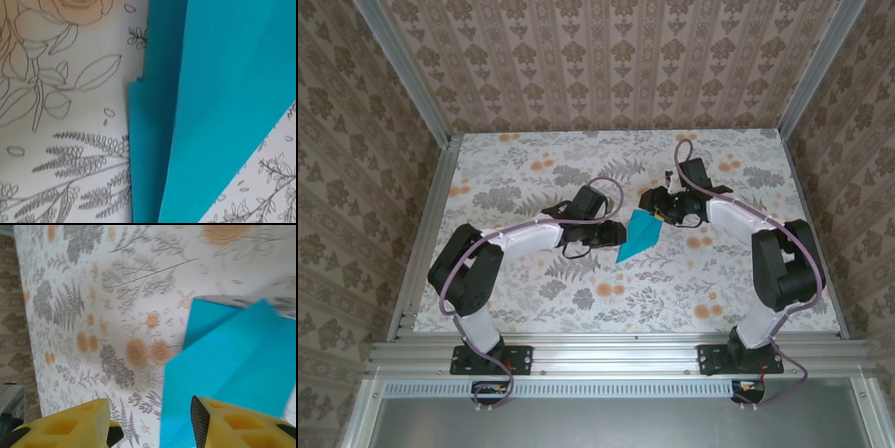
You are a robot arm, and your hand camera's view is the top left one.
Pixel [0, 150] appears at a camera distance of 12.8 cm.
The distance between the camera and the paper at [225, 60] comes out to 15.0 cm.
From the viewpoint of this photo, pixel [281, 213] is 18.6 cm away.
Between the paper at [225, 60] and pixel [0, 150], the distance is 9.1 cm.
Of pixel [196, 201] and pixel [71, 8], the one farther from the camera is pixel [196, 201].
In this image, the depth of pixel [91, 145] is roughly 14.0 cm.
